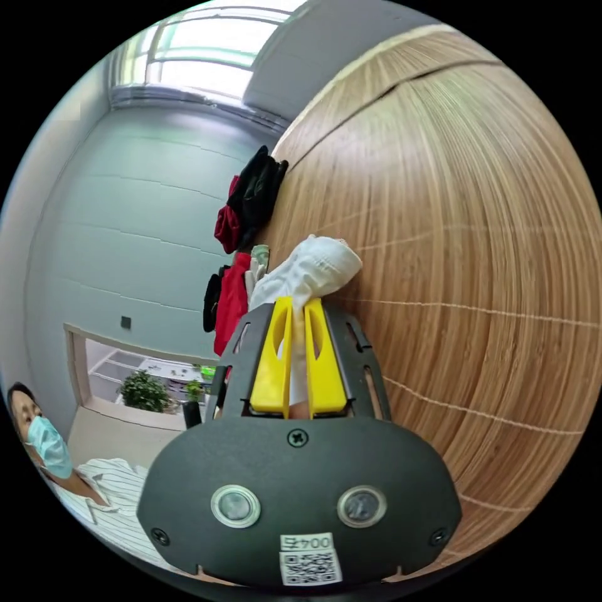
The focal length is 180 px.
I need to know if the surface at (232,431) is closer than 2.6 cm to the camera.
No.
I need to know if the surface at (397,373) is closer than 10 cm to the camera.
No.
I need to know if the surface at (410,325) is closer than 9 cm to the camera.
No.
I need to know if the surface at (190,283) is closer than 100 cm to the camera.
No.
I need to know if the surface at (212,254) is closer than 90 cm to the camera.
No.
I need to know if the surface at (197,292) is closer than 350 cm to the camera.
Yes.
